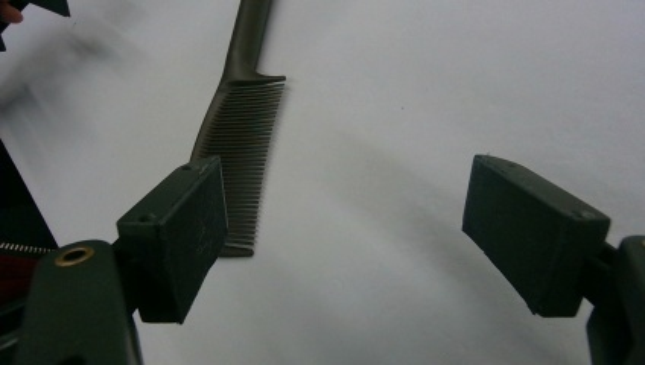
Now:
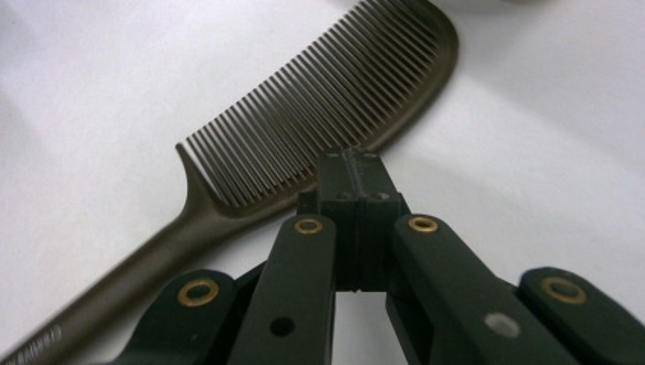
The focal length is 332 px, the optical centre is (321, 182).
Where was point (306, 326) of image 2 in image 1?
on the gripper
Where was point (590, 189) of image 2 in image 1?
out of view
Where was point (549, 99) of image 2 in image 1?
out of view
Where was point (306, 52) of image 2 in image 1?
out of view
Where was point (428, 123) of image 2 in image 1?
out of view
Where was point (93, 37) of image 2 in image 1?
out of view
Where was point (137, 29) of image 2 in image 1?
out of view
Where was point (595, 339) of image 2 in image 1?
on the gripper
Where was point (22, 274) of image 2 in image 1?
[147, 111]
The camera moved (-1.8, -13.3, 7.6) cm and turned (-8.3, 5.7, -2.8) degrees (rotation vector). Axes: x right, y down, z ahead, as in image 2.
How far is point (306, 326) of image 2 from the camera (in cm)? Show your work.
In image 1: it moves with the camera, so can't triangulate
Depth ≈ 4.3 cm
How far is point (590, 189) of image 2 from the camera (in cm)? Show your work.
In image 1: out of view, so can't triangulate
Depth ≈ 9.4 cm
